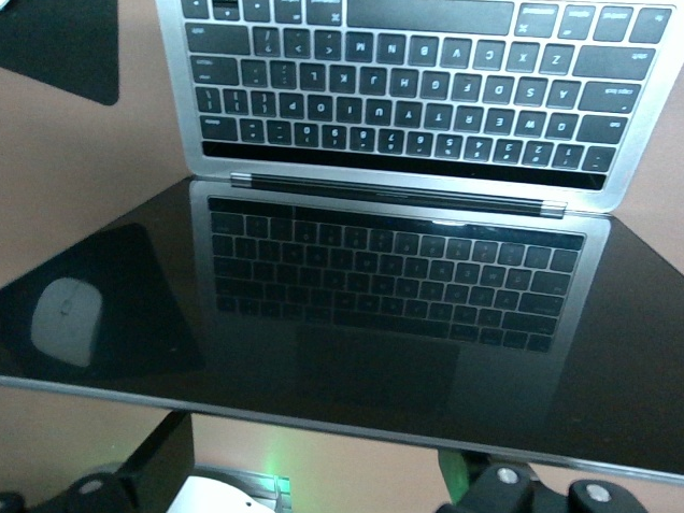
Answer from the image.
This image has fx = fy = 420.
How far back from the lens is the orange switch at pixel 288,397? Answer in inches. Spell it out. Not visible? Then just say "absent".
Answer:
absent
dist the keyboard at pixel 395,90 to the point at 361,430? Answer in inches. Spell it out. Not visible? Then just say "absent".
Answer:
eight inches
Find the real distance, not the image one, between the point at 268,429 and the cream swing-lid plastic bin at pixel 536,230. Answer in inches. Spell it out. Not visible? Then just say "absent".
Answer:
absent
